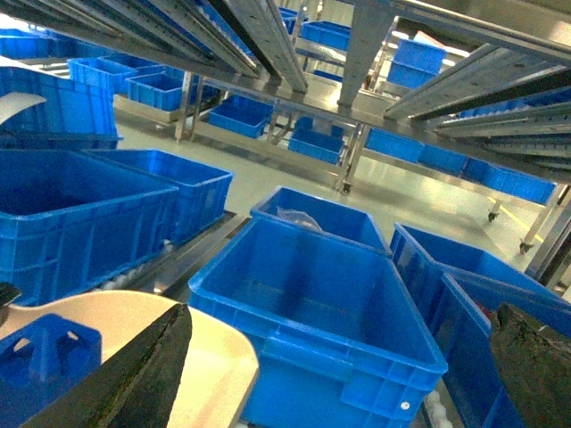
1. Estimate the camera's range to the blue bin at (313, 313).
It's 79.4 centimetres away.
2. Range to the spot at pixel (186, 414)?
It's roughly 38.7 centimetres from the lens.
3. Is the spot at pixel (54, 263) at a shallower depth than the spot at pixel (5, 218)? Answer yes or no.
no
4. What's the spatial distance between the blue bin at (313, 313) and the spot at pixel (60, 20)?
Best guess: 115.3 centimetres.
